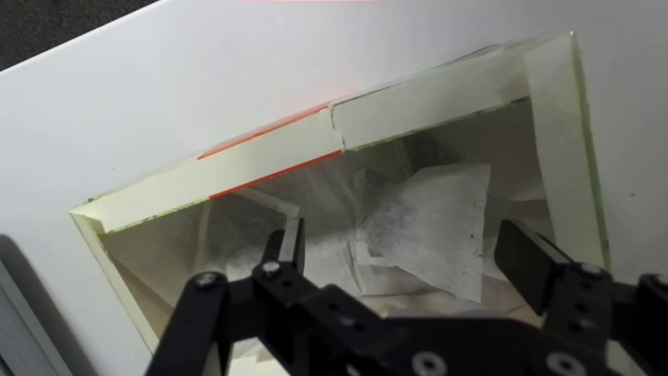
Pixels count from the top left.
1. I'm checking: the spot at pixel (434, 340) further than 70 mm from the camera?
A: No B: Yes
B
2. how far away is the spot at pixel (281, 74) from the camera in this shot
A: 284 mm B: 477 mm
A
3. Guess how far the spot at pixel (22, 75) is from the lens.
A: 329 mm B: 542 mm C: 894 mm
A
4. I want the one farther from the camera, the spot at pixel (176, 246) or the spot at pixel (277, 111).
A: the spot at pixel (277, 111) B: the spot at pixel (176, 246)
A
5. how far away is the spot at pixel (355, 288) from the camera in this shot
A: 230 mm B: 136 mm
A
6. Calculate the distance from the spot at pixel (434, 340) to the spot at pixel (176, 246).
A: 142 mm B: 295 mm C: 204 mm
C
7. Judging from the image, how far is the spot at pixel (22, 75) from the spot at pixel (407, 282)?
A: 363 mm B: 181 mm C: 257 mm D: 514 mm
A
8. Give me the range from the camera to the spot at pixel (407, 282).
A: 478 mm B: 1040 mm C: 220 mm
C
